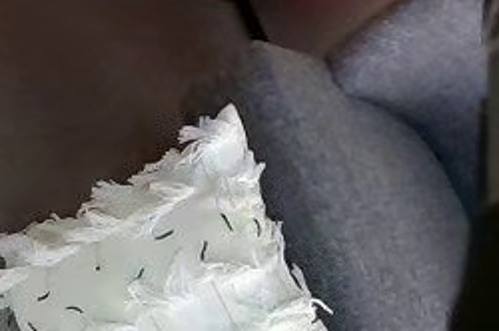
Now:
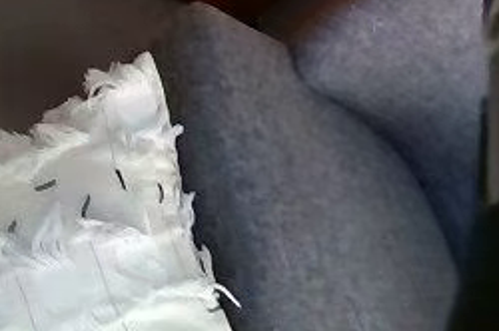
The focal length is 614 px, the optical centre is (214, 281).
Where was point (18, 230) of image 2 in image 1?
[147, 276]
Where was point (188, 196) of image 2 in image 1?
[277, 224]
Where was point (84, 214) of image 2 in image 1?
[204, 257]
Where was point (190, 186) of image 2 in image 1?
[272, 211]
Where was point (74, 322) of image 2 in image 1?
out of view
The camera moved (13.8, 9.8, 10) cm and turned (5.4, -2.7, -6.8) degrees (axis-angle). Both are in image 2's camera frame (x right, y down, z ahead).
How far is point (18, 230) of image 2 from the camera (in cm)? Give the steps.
Same point in image 1: (147, 276)
Lens distortion: small
Without the rotation = (147, 276) rotated by (-5.4, 2.7, 6.8) degrees = (174, 328)
Parallax in x = 174 - 18 = 156 px
Pixels from centre = 174 - 214 = -40 px
Depth = (focal length × move right - pixels from centre × move ahead) / parallax = (614 × 13.8 - (-40) × 10) / 156 = (8473.2 - (-400)) / 156 = 8873.2 / 156 = 56.9 cm
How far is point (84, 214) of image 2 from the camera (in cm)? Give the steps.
Same point in image 1: (204, 257)
Lens distortion: small
Without the rotation = (204, 257) rotated by (-5.4, 2.7, 6.8) degrees = (232, 315)
Parallax in x = 232 - 84 = 148 px
Pixels from centre = 232 - 214 = 18 px
Depth = (focal length × move right - pixels from centre × move ahead) / parallax = (614 × 13.8 - 18 × 10) / 148 = (8473.2 - 180) / 148 = 8293.2 / 148 = 56.0 cm
